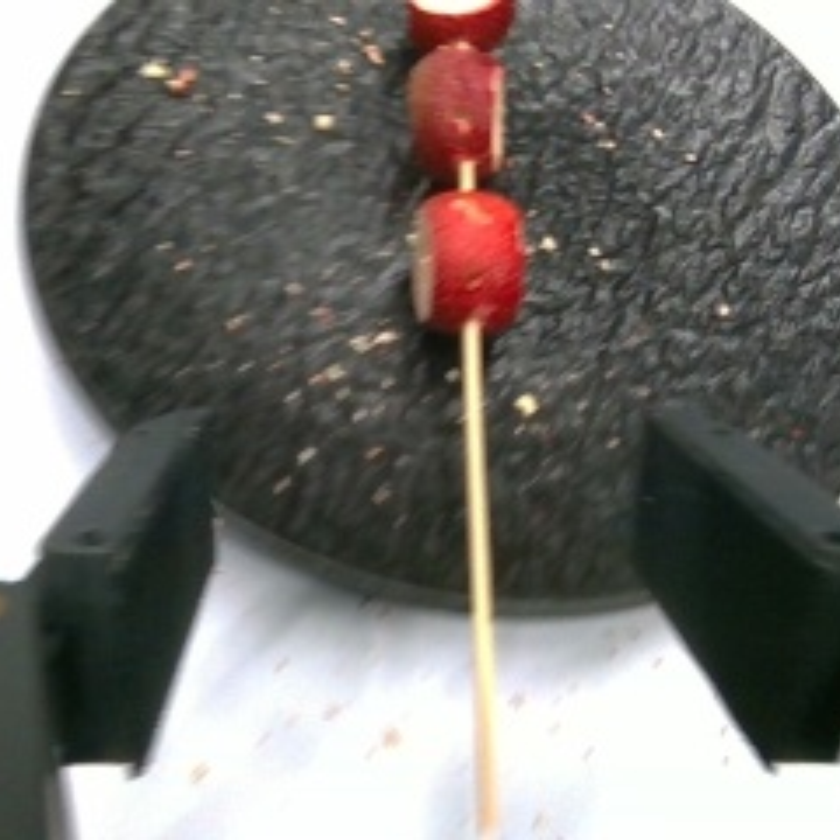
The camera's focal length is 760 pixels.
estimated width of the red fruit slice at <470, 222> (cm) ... 2
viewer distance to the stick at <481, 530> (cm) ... 14
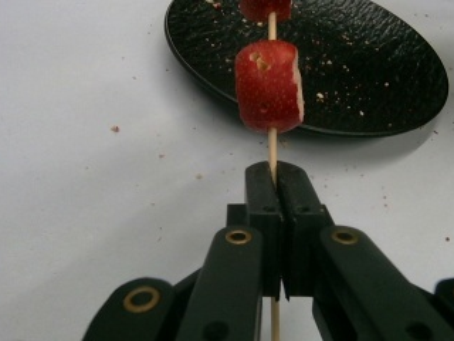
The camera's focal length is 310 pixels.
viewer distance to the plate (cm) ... 24
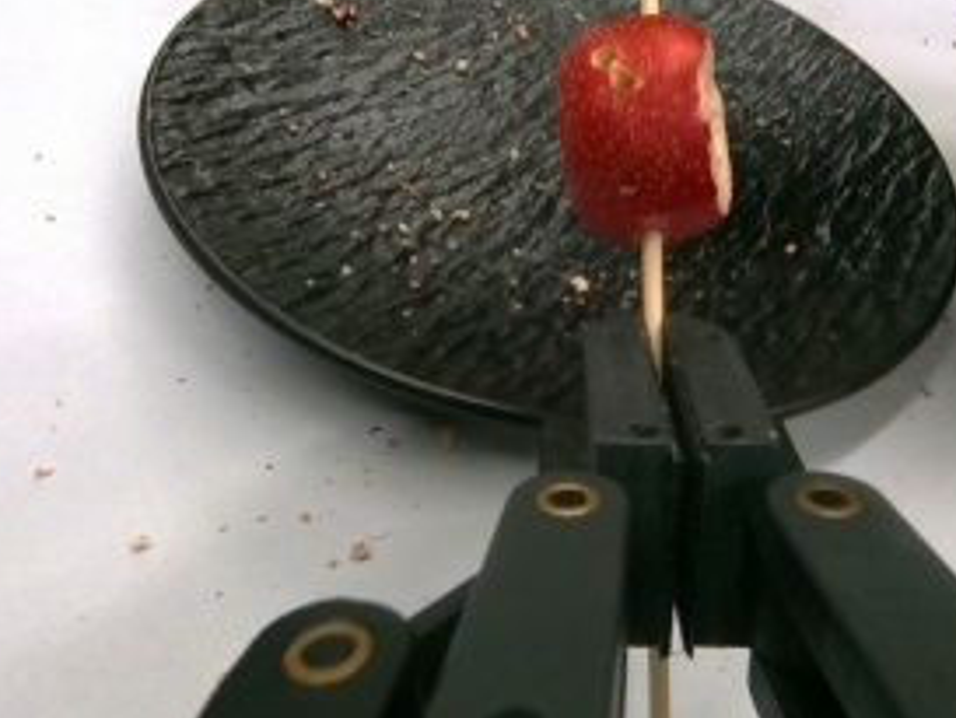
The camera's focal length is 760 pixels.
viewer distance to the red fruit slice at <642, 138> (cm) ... 9
